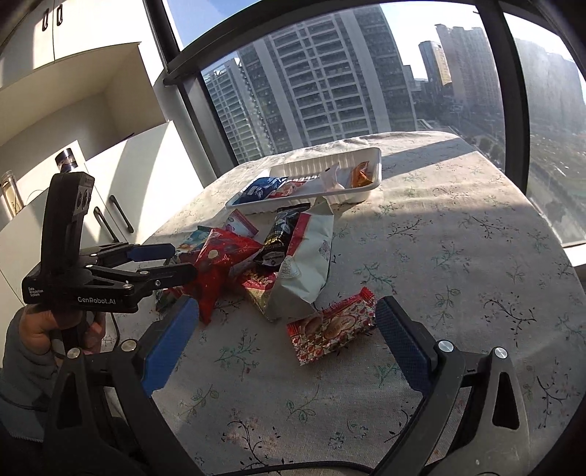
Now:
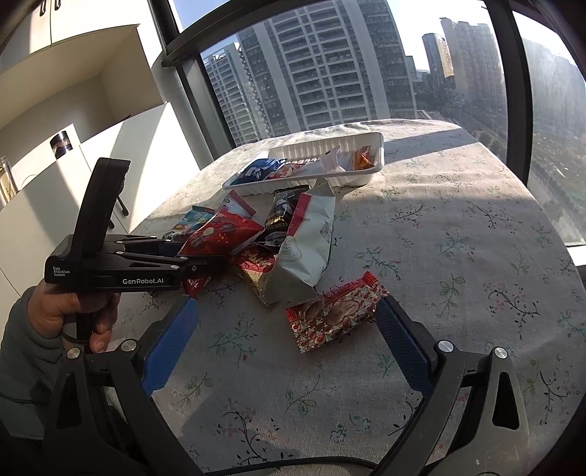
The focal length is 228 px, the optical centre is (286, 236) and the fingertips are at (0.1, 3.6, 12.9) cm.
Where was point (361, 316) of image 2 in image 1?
[358, 330]
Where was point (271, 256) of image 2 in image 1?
[272, 274]
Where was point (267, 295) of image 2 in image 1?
[269, 311]
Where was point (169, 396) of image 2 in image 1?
[175, 407]
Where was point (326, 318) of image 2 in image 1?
[324, 332]
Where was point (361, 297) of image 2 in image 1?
[358, 312]
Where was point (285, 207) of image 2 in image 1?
[283, 227]
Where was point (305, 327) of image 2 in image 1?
[304, 341]
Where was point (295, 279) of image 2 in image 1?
[295, 296]
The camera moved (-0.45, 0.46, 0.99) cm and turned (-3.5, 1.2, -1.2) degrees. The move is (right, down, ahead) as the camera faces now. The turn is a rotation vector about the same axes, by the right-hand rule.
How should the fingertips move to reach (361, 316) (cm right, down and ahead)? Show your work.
Same point in image 1: (358, 330)
Lens distortion: too large to triangulate
Depth ~ 13.7 cm
Right of the camera ~ 5.0 cm
Down from the camera ~ 5.3 cm
Offset = (right, down, depth) - fingertips = (5.0, 5.3, 13.7) - (0.1, 3.6, 12.9) = (4.9, 1.7, 0.8) cm
Is that point where the fingertips would close? maybe
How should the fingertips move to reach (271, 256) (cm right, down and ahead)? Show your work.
Same point in image 1: (272, 274)
Lens distortion: small
Without the rotation = (272, 274) rotated by (3.5, -1.2, 1.2) degrees = (267, 260)
Disparity in x = 267 - 271 = -4 px, too small to triangulate
Depth ~ 21.4 cm
Right of the camera ~ -1.3 cm
Down from the camera ~ 2.0 cm
Offset = (right, down, depth) - fingertips = (-1.3, 2.0, 21.4) - (0.1, 3.6, 12.9) = (-1.4, -1.6, 8.5) cm
Is that point where the fingertips would close? no
